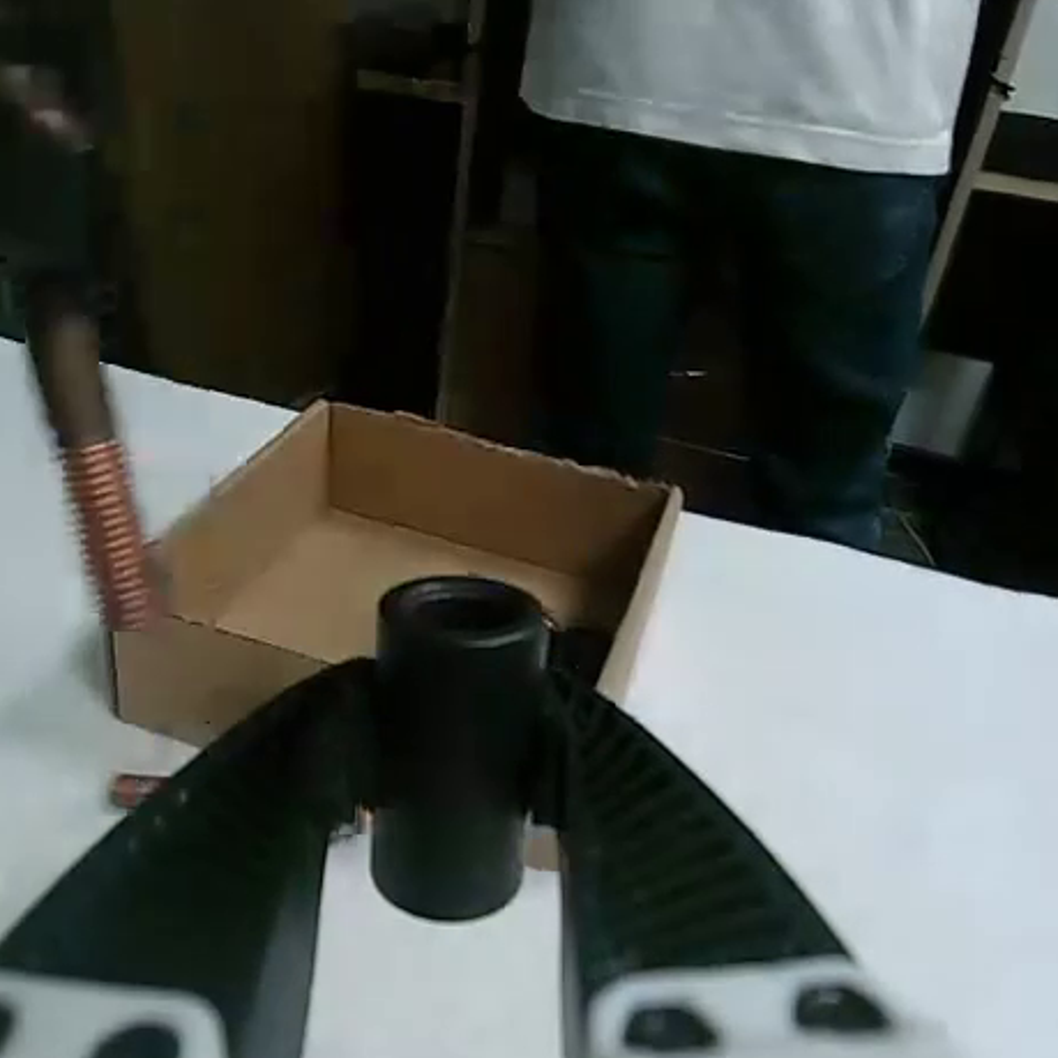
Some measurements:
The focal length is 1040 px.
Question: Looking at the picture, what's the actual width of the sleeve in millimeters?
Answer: 21

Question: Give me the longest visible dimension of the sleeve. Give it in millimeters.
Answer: 46

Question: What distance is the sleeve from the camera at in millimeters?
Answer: 130

